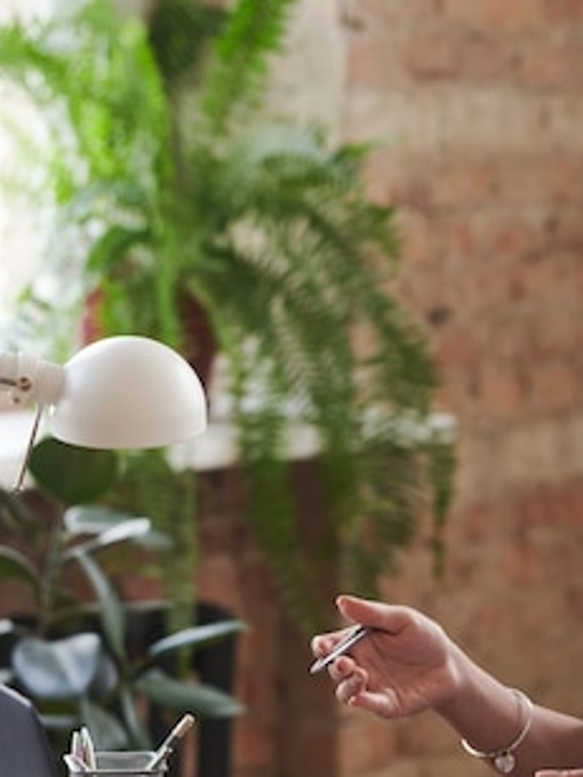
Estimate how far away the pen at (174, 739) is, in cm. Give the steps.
Edge pixels: (191, 714), (152, 771)
Real span across the view ≈ 6.0 cm
Apparent span = √((191 − 152)² + (771 − 714)²) = 69 px
Focal length ≈ 2390 px
Depth = focal length × real span / apparent span = 2390 × 6.0 / 69 = 207.8 cm
